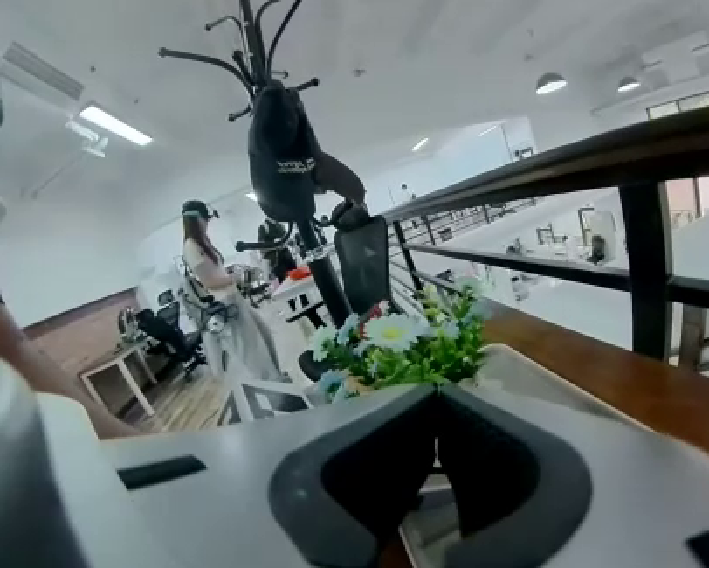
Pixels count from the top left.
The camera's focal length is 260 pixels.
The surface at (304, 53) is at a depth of 2.77 m.
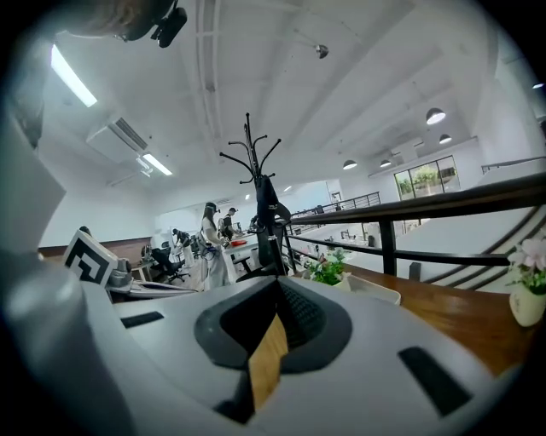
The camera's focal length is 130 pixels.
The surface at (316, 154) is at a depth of 4.34 m.
